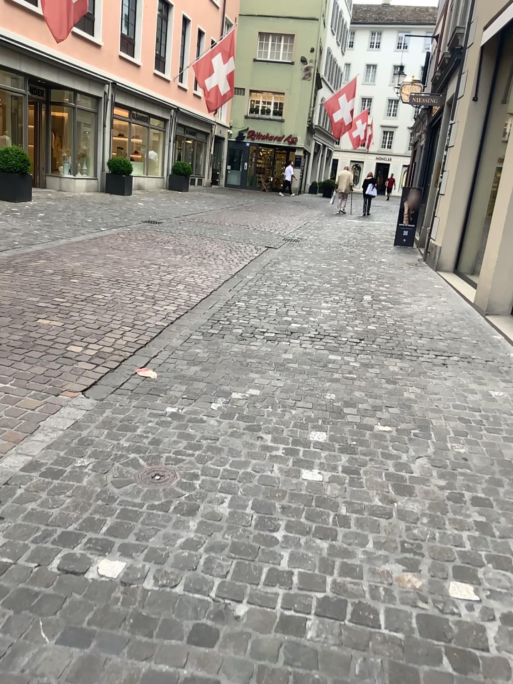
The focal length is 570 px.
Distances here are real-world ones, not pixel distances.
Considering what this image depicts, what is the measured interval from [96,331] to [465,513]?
299 cm

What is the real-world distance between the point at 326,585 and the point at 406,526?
513mm

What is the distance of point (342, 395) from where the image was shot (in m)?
3.60

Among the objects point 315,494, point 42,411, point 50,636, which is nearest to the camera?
point 50,636

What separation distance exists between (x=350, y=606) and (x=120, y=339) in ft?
9.58

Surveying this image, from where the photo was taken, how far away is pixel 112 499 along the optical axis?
2273 millimetres

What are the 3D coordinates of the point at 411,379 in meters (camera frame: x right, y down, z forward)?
(1.08, 0.31, 3.95)

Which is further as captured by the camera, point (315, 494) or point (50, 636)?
point (315, 494)

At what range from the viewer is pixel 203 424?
3021mm

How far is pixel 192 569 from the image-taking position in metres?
1.93

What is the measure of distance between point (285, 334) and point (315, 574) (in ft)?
9.76

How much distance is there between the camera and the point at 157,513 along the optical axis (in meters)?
2.21

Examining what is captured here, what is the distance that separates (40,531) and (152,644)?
2.23 feet

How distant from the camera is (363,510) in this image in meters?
2.34

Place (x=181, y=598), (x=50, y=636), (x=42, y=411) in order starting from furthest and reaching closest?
(x=42, y=411)
(x=181, y=598)
(x=50, y=636)

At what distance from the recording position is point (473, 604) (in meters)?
1.87

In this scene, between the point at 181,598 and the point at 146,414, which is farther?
the point at 146,414

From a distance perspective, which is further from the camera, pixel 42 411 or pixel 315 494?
pixel 42 411

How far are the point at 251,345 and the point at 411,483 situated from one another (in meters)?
2.13

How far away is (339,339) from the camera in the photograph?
474 cm

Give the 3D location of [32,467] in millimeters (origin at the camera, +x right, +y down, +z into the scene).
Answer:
(-974, 580, 2477)

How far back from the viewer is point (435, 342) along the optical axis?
15.9ft

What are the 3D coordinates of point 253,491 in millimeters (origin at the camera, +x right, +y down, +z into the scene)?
(-7, 666, 2410)
